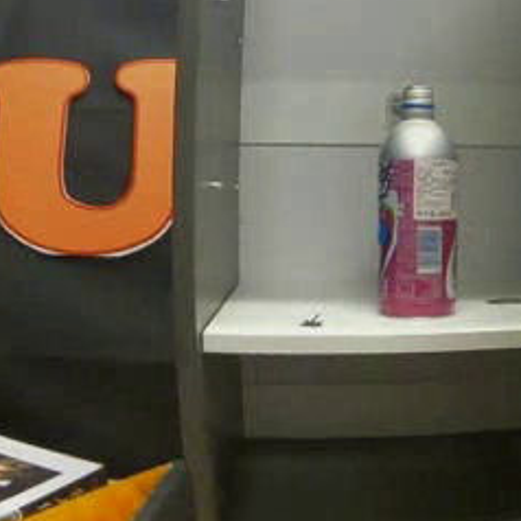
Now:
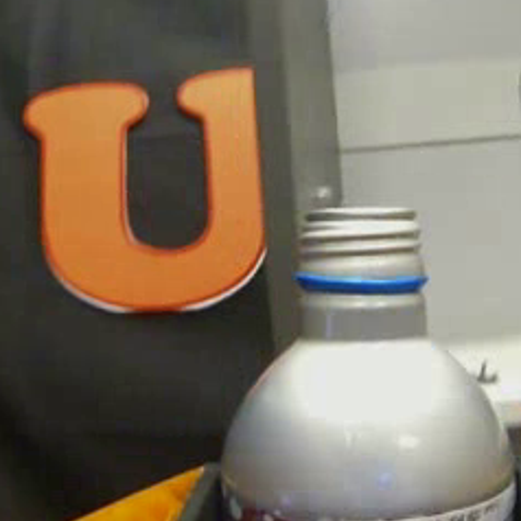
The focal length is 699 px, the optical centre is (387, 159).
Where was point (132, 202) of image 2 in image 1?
[68, 163]
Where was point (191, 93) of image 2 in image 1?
[127, 74]
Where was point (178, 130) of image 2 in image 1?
[113, 104]
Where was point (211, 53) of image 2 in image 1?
[147, 41]
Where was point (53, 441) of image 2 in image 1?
out of view
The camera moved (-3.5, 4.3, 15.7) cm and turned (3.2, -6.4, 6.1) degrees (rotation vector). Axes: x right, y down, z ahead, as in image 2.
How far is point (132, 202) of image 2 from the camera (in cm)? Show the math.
In image 1: (68, 163)
Lens distortion: too large to triangulate
Depth by eye: about 73.7 cm
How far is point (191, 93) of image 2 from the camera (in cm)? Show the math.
In image 1: (127, 74)
Lens distortion: too large to triangulate
Depth by eye: about 76.6 cm
